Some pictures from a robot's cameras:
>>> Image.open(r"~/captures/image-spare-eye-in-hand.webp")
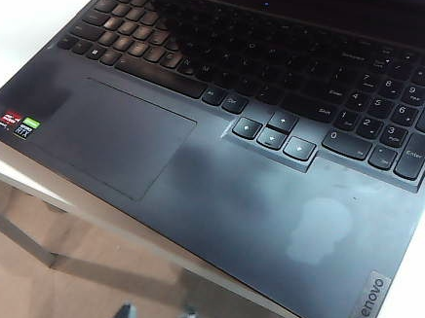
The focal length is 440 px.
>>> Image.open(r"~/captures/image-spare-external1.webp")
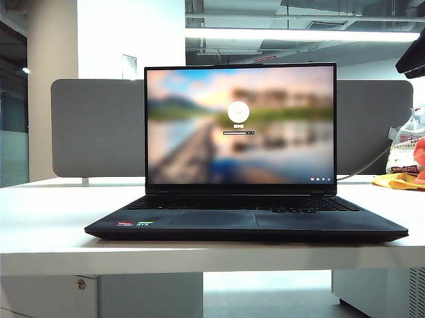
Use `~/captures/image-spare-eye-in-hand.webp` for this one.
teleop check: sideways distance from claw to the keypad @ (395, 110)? Right 14.0 cm.
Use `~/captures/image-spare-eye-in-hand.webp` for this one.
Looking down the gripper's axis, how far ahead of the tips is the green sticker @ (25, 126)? Roughly 25.8 cm.
